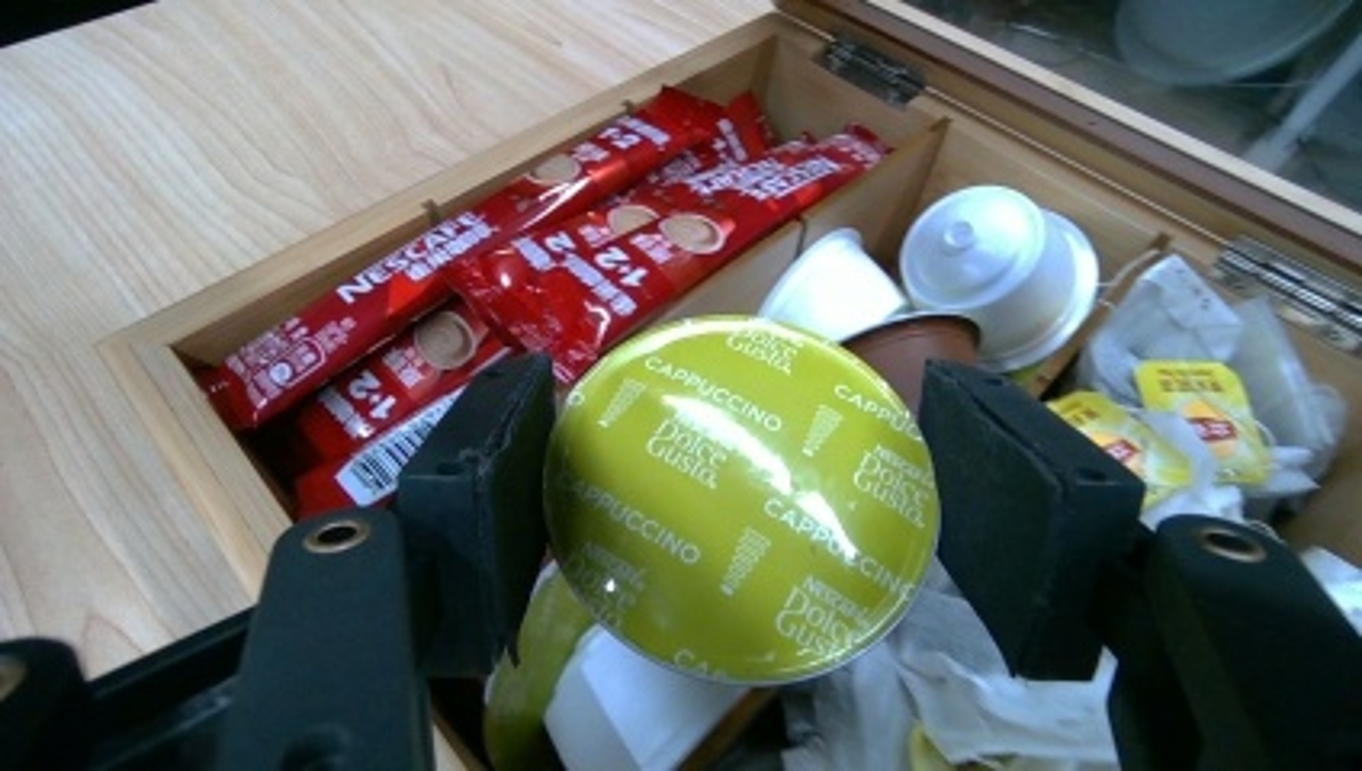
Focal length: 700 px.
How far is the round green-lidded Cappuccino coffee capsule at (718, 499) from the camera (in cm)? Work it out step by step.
Actual size ≈ 4.6 cm
Opposite edges: (547, 499), (936, 499)
Size in pixels = 936 - 547 = 389 px
Depth = focal length · actual size / size in pixels = 700 · 4.6 / 389 = 8.3 cm
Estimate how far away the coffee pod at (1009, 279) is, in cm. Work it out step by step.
Actual size ≈ 5.0 cm
Opposite edges: (929, 210), (1072, 334)
Size in pixels = √((1072 - 929)² + (334 - 210)²) = 189 px
Depth = focal length · actual size / size in pixels = 700 · 5.0 / 189 = 18.5 cm
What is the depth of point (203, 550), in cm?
20.1
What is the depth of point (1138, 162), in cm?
18.5
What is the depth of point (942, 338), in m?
0.171
